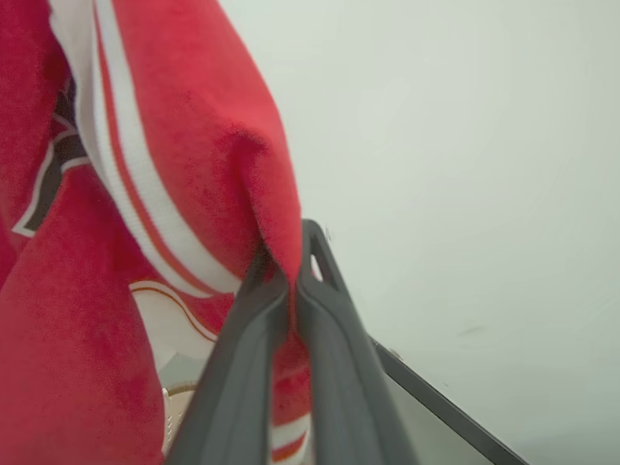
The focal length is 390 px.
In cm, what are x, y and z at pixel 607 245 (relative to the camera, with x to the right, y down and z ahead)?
(29.8, 1.3, 40.9)

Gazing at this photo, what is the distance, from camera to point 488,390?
553 millimetres

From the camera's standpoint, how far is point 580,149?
0.397 meters

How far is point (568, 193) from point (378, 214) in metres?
0.235

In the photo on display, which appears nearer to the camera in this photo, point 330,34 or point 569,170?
point 569,170

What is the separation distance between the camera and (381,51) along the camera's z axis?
0.504 m

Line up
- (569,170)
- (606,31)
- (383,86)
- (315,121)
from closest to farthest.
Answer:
1. (606,31)
2. (569,170)
3. (383,86)
4. (315,121)

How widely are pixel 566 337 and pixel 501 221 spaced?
14.8 centimetres

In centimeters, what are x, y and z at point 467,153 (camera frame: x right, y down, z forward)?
(18.7, -9.4, 47.3)

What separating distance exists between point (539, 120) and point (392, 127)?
0.565ft

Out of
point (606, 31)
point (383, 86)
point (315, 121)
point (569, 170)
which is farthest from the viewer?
point (315, 121)

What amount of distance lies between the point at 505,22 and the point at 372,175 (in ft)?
0.793

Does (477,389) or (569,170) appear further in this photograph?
(477,389)

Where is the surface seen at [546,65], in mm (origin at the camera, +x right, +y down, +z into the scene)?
(233, -165, 392)

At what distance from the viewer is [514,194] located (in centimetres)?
45.2

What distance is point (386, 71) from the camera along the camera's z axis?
0.508m

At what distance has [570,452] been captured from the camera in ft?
1.641

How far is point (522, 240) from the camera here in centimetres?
46.2

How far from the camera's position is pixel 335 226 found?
0.650 m

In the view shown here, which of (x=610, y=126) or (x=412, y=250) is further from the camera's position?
(x=412, y=250)

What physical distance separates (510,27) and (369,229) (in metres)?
0.311

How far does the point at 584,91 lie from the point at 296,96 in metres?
0.382

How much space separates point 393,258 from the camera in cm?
59.2
